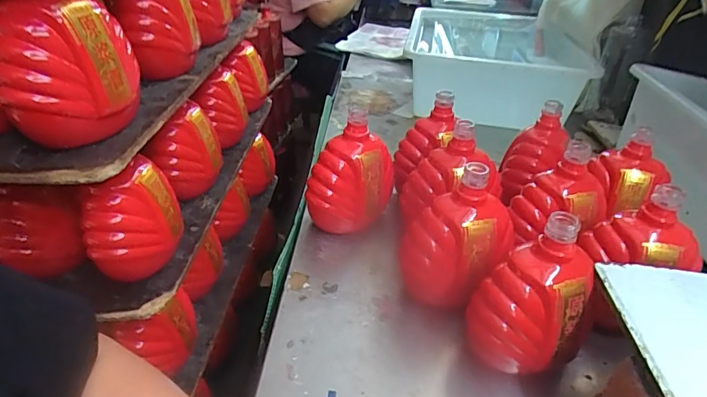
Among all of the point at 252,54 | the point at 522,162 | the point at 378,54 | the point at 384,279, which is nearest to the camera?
the point at 384,279

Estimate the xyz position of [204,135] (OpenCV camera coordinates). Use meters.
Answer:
(-0.206, -0.086, 0.618)

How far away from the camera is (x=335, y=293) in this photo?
527 mm

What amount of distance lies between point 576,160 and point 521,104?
436 mm

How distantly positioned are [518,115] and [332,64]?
0.62 m

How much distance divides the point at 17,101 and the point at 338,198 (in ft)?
1.12

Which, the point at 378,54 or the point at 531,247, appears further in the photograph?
the point at 378,54

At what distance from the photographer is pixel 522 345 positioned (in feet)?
1.36

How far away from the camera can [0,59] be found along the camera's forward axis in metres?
0.35

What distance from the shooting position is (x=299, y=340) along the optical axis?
1.528 ft

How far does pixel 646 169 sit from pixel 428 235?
0.32 m

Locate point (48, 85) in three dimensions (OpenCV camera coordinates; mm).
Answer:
(-248, -92, 365)

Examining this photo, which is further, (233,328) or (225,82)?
(233,328)

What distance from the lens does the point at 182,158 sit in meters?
0.60

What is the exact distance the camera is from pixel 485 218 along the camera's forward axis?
466 mm

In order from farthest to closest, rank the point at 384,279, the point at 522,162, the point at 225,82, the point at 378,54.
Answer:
the point at 378,54
the point at 225,82
the point at 522,162
the point at 384,279

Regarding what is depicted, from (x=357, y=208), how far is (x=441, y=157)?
12.7cm

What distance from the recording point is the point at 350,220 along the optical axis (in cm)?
60.0

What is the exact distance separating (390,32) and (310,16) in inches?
9.50

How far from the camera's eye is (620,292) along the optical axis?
1.251ft

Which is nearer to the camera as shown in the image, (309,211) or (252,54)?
(309,211)

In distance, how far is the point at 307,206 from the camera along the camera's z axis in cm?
60.4

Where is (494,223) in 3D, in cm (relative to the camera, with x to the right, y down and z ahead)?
(14.8, 2.6, 47.1)
